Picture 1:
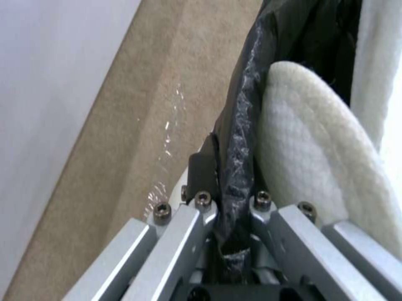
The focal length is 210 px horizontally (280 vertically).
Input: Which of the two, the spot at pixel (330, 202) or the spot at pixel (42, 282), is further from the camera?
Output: The spot at pixel (42, 282) sits farther back.
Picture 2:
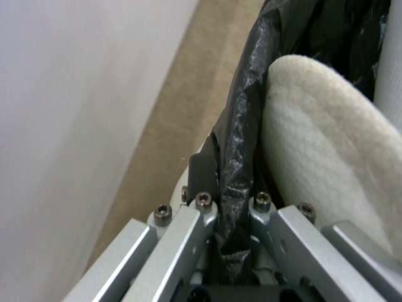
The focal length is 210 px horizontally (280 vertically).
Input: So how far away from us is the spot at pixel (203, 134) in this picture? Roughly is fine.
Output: 57 cm.
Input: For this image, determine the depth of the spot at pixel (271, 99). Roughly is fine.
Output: It's roughly 12 cm from the lens.
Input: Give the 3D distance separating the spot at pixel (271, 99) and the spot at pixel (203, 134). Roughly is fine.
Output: Straight line: 45 cm.
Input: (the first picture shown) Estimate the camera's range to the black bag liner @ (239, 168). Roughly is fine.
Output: The camera is 10 cm from the black bag liner @ (239, 168).
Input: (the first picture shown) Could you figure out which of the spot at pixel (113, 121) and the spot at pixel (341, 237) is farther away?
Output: That would be the spot at pixel (113, 121).
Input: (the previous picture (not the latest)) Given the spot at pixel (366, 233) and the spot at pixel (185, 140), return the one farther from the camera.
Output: The farther one is the spot at pixel (185, 140).
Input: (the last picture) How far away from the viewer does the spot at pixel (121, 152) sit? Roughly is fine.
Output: It's 45 cm away.
